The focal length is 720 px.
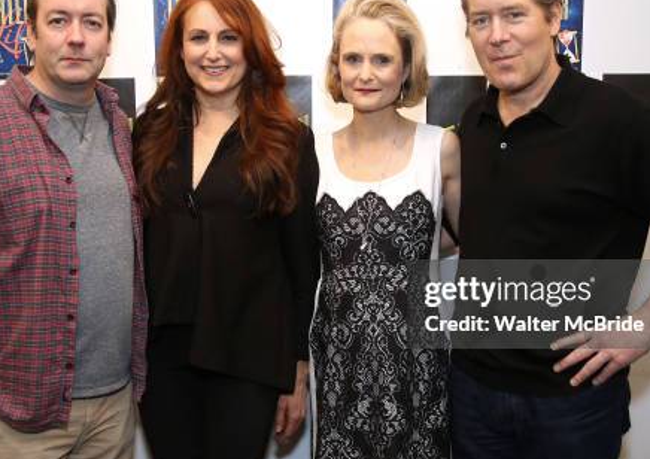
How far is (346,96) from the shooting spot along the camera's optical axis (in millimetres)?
1677

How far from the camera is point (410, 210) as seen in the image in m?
1.62

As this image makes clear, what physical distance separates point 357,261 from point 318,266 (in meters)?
0.18

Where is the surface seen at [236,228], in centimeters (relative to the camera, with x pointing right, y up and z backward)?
(-20, 0, -162)

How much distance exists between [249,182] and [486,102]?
22.2 inches

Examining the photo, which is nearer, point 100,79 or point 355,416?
point 355,416

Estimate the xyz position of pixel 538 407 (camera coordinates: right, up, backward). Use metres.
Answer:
(0.44, -0.37, -1.50)

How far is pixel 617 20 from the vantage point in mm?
2172

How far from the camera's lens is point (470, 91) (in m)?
2.23

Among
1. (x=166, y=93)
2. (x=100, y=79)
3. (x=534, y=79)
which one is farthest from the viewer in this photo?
(x=100, y=79)

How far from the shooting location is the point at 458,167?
1711 mm

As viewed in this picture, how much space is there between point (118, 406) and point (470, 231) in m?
0.92

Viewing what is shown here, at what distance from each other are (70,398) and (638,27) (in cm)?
190

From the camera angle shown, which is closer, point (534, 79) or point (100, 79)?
point (534, 79)

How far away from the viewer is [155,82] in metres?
2.22

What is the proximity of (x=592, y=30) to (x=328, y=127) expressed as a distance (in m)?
0.86

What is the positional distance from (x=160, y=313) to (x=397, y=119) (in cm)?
72

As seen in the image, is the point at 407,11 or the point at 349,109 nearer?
the point at 407,11

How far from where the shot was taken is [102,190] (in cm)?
157

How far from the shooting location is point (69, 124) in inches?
62.2

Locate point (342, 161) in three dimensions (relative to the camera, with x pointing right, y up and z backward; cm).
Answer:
(4, 16, -171)

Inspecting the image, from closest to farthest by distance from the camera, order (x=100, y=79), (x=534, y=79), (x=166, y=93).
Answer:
(x=534, y=79)
(x=166, y=93)
(x=100, y=79)

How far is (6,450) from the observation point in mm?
1567
